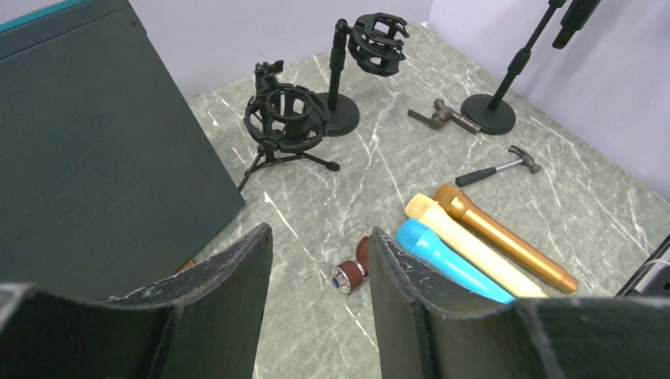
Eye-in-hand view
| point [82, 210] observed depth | 331 millimetres |
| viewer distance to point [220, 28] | 603 millimetres |
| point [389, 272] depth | 94 millimetres |
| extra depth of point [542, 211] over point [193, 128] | 169 millimetres |
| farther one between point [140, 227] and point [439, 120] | point [439, 120] |
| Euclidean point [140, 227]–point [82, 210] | 60 millimetres |
